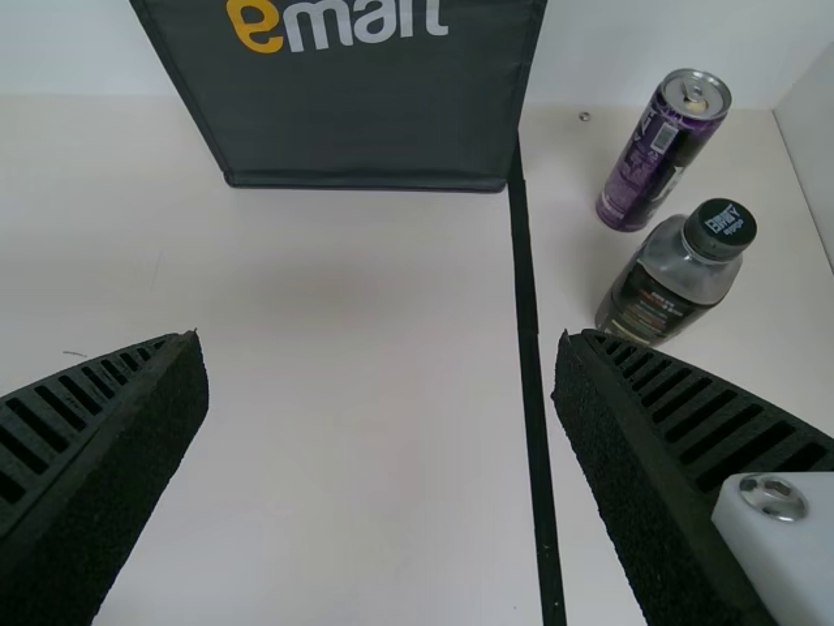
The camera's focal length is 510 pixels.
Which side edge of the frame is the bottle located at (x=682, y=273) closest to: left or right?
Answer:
right
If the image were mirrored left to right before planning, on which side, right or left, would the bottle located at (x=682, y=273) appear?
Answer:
left
